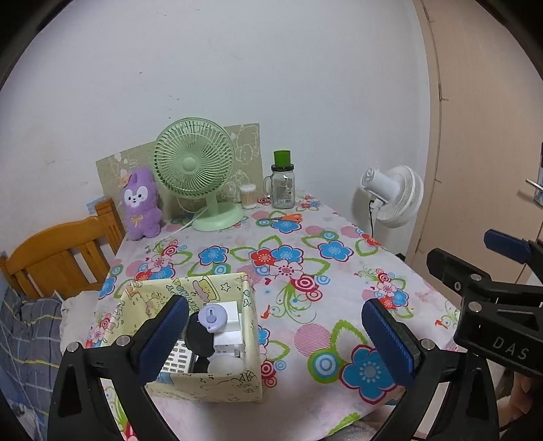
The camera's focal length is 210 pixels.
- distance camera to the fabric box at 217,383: 6.2in
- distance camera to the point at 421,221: 45.3in
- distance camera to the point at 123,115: 18.2in
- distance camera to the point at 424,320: 10.9in
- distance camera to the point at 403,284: 14.1in
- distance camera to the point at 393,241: 49.8in
